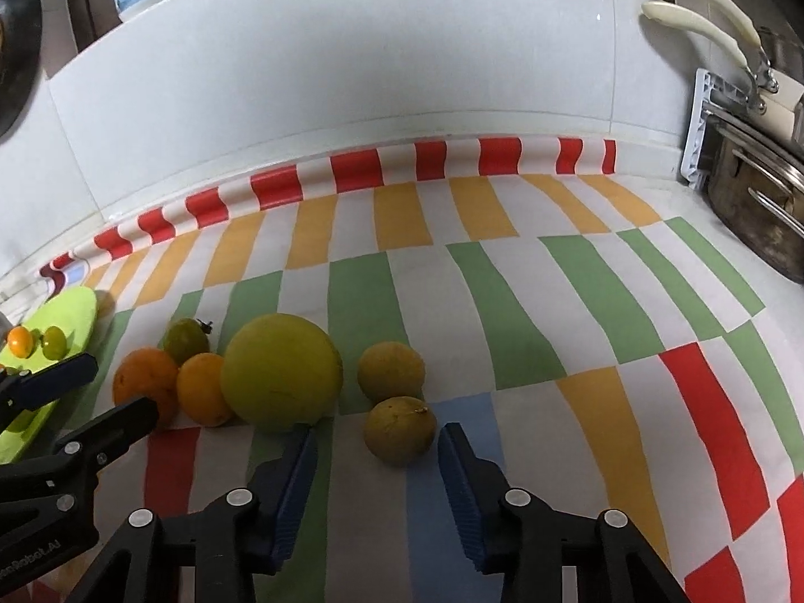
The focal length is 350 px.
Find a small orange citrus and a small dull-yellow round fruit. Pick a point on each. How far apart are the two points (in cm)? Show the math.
Small orange citrus: pixel (199, 392), depth ≈ 13.8 cm
Small dull-yellow round fruit: pixel (401, 425), depth ≈ 12.1 cm
Gap in the image plane ≈ 8.8 cm
Depth gap = 13.8 - 12.1 = 1.7 cm
Distance = √(gap in the image plane² + depth gap²) = √(8.8² + 1.7²) = 9.0 cm
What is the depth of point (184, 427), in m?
0.15
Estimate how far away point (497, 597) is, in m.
0.09
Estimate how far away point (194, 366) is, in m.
0.14
